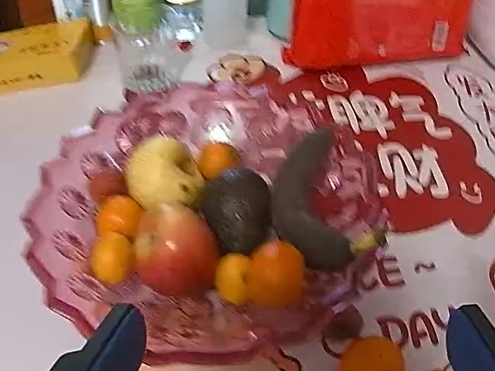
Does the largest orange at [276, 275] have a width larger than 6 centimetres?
no
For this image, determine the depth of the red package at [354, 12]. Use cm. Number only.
49
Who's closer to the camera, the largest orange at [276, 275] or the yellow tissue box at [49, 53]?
largest orange
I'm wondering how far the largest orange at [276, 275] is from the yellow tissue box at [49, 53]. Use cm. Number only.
43
